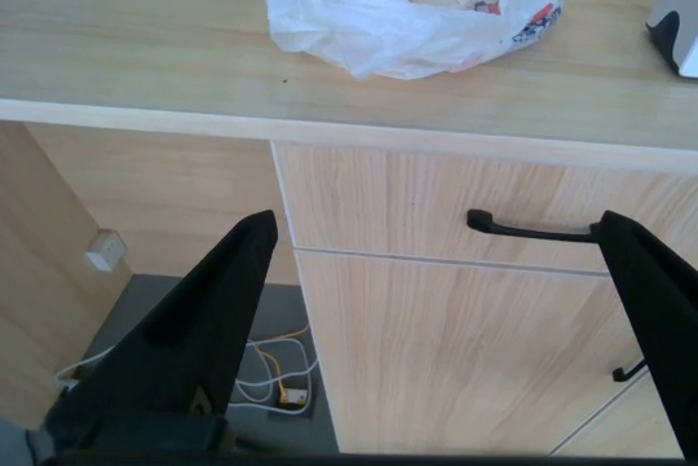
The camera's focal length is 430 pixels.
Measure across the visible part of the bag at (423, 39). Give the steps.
Physical size ≈ 21.1 cm
Edges: (273, 39), (538, 39)
Apparent size = 538 - 273 = 265 px
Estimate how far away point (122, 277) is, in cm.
123.8
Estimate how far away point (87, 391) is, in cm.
6.9
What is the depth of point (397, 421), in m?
0.750
